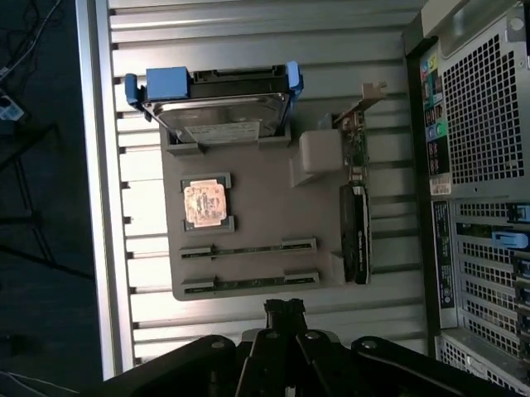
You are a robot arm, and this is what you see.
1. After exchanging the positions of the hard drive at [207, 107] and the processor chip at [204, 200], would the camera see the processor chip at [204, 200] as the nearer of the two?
Yes.
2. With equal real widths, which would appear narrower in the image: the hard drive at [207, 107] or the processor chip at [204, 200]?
The processor chip.
